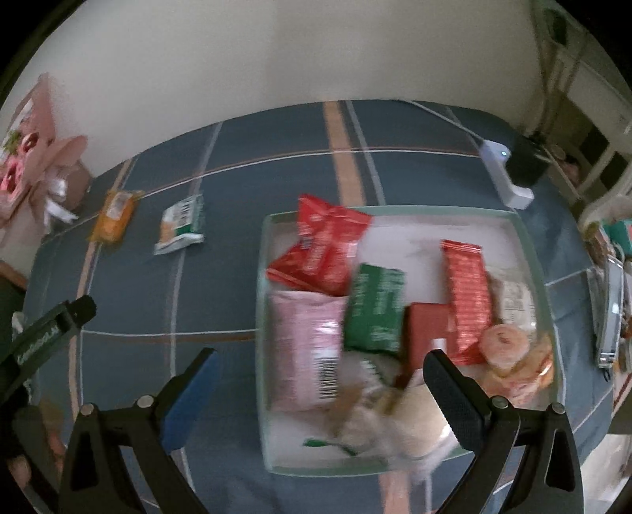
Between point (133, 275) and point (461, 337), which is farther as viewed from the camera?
point (133, 275)

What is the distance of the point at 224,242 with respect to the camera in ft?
0.835

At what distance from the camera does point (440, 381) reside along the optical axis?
0.282 ft

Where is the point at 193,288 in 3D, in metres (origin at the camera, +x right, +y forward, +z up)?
(-0.136, 0.237, -0.011)

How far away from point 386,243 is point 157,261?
10.65 inches

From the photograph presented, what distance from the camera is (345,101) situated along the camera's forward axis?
35.5 cm

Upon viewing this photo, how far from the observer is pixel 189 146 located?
1.115 feet

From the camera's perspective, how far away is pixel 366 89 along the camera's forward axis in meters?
0.339

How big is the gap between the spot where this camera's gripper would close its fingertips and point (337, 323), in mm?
60

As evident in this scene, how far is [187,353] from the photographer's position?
21.1cm

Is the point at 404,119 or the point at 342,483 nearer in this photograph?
the point at 342,483

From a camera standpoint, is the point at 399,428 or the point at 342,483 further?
the point at 342,483

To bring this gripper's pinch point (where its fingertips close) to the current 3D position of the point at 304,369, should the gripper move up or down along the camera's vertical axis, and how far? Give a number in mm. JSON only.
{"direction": "down", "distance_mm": 28}

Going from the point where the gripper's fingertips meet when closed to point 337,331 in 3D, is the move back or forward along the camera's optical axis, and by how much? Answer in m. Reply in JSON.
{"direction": "forward", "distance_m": 0.056}

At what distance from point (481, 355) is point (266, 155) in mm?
350

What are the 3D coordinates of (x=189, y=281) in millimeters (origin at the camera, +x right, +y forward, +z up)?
(-145, 240, -3)

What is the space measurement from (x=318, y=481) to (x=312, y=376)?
11.0 cm

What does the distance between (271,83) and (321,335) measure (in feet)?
1.343

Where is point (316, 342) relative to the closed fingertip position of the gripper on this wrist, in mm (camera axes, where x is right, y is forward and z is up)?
(-4, 42, -10)

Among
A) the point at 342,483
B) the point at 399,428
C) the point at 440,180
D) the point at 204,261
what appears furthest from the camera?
the point at 440,180

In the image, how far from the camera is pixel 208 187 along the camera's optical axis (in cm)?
29.1

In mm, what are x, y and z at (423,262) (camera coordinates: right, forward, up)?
(103, 229, 16)

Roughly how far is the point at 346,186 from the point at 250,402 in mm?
252

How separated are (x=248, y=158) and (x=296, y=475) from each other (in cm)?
37.4

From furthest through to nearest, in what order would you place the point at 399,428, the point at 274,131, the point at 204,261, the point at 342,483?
the point at 274,131
the point at 204,261
the point at 342,483
the point at 399,428

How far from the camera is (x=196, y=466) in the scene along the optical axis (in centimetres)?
16.4

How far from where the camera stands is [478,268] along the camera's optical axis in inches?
8.14
